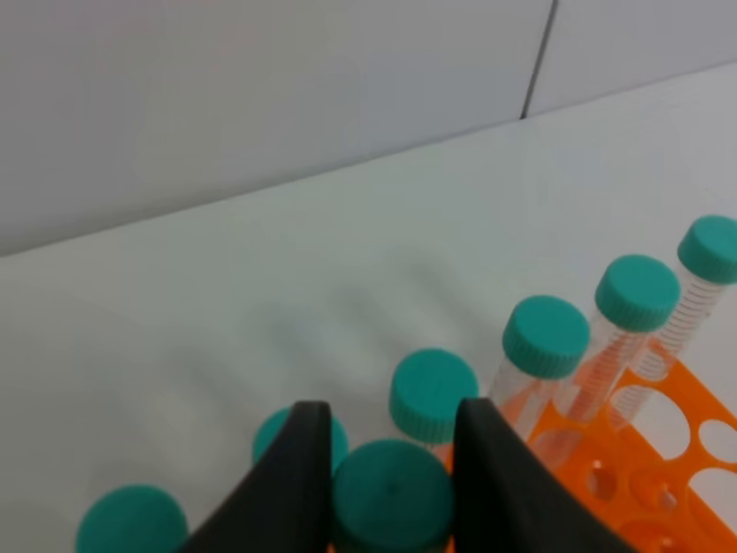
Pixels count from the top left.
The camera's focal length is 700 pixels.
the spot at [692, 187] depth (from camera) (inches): 17.4
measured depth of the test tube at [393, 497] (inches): 4.4
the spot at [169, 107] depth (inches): 13.5
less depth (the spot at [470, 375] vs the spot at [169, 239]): spot at [470, 375]
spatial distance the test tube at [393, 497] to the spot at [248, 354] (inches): 8.3
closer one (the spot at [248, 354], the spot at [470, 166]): spot at [248, 354]
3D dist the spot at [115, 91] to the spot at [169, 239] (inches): 3.1
